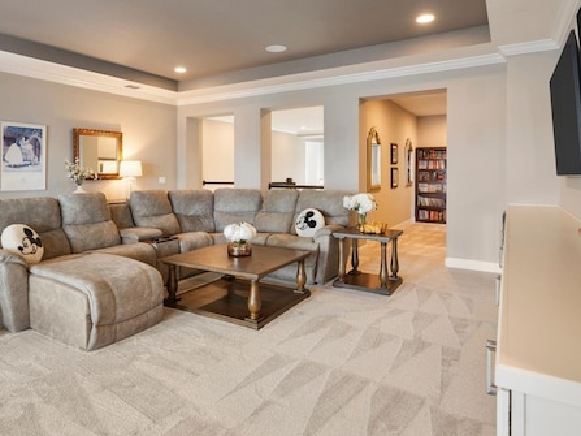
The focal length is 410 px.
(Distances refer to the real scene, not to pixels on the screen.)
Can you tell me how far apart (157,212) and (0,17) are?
266 cm

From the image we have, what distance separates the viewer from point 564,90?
276cm

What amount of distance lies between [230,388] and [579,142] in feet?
7.98

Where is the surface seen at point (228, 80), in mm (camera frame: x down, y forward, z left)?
(-2139, 6194, 976)

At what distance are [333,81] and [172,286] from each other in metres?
3.78

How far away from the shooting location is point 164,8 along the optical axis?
367 centimetres

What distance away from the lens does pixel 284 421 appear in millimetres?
2071

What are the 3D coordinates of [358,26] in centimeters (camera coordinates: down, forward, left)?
(-204, 437, -71)

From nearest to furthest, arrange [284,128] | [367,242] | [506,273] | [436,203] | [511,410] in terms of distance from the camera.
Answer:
1. [511,410]
2. [506,273]
3. [367,242]
4. [436,203]
5. [284,128]

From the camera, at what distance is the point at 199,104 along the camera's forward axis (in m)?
7.08

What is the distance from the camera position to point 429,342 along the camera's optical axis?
307 cm

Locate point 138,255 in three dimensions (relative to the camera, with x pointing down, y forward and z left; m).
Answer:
(0.39, 4.13, 1.57)

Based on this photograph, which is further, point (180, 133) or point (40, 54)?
point (180, 133)

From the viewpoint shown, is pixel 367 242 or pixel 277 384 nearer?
pixel 277 384

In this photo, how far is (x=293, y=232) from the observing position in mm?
5162

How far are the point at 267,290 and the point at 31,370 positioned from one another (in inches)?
87.2

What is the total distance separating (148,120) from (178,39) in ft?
8.06

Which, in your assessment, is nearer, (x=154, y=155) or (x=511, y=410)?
(x=511, y=410)

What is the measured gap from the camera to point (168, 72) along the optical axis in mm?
6047

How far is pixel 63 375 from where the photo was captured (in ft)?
7.89

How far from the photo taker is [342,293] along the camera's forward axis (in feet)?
13.9

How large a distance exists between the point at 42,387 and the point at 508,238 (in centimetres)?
276

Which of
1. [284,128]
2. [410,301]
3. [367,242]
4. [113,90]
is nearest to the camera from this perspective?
[410,301]
